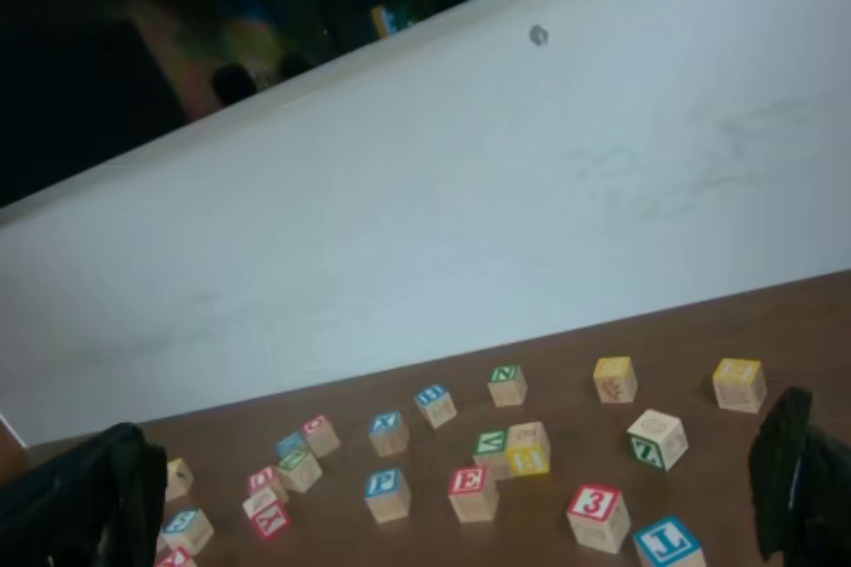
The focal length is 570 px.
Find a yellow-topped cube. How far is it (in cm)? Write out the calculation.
Pixel: (738, 376)
Edge pixels: (739, 359), (739, 409)
Span in the image = 409 - 359 = 50 px
Physical span ≈ 4.1 cm
Depth = focal length * physical span / span in the image = 570 * 4.1 / 50 = 46.7 cm
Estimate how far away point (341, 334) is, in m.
0.767
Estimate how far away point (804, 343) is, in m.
0.512
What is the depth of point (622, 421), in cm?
50.5
